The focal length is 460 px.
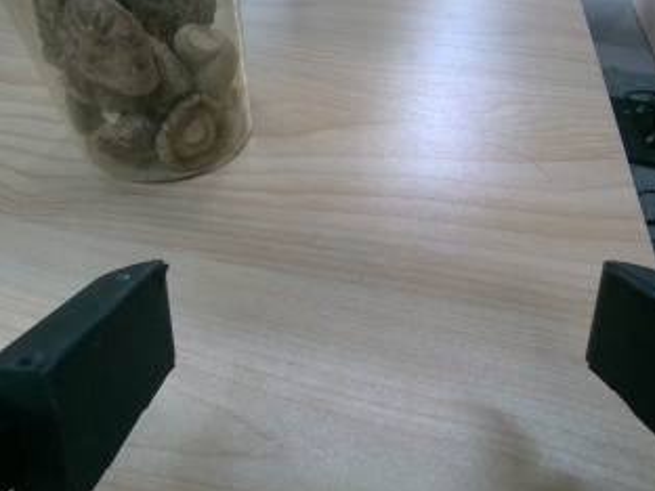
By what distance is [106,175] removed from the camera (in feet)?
0.53

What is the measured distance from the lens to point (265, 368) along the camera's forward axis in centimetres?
11.9

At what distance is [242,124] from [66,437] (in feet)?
0.42

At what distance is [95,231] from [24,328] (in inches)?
1.41

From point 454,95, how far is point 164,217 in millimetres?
132

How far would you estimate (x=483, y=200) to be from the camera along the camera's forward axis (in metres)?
0.16

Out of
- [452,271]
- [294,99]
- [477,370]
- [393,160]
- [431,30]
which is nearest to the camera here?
[477,370]

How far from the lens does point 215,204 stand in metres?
0.15

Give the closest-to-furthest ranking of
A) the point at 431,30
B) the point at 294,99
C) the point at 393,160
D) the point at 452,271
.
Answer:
1. the point at 452,271
2. the point at 393,160
3. the point at 294,99
4. the point at 431,30

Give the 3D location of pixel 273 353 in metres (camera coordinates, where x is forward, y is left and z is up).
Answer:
(0.122, 0.014, -0.029)

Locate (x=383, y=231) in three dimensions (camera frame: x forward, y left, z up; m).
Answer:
(0.149, -0.018, 0.004)

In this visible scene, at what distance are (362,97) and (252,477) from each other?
153 millimetres

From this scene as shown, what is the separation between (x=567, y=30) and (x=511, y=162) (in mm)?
125

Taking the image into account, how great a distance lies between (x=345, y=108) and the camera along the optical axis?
7.52 inches

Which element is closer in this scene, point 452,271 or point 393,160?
point 452,271

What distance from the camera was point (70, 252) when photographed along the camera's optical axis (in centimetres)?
14.1

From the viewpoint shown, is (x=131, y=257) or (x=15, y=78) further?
(x=15, y=78)

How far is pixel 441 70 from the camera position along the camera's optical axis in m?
0.21

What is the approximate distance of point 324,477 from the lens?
0.10m

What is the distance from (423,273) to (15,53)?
209 mm

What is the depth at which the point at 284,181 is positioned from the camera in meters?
0.16

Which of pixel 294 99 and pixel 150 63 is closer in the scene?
pixel 150 63

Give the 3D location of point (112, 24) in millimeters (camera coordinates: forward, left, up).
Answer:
(118, 55, 57)
